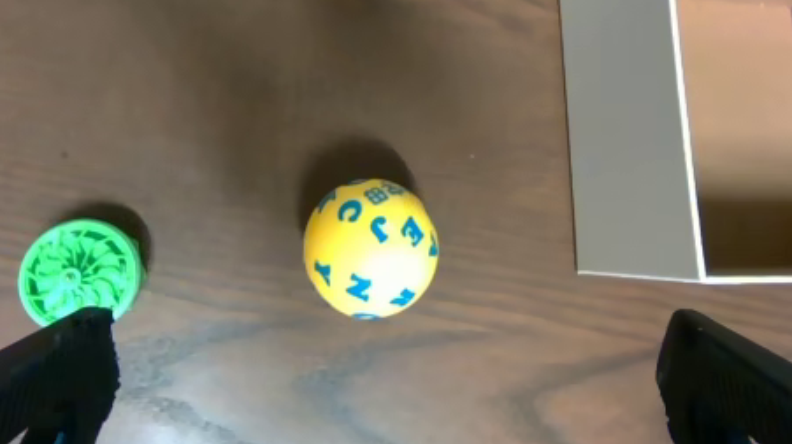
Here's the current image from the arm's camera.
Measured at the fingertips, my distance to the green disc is 213 mm.
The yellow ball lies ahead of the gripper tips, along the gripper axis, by 139 mm.
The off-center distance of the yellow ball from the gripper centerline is 4 mm left.
